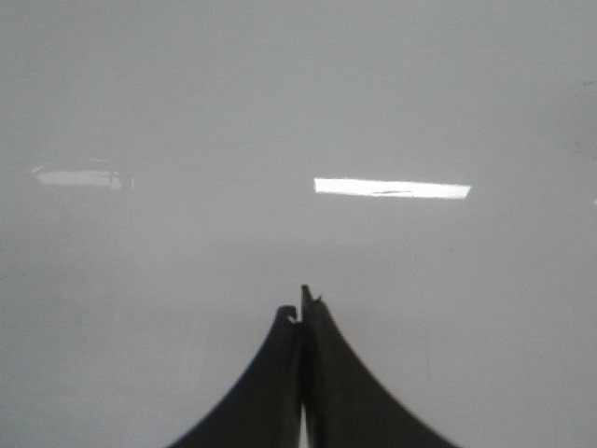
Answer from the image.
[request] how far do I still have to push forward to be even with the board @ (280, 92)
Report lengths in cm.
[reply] Looks like 32.7 centimetres.
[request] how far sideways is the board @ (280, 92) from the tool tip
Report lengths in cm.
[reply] 1.9 centimetres to the left.
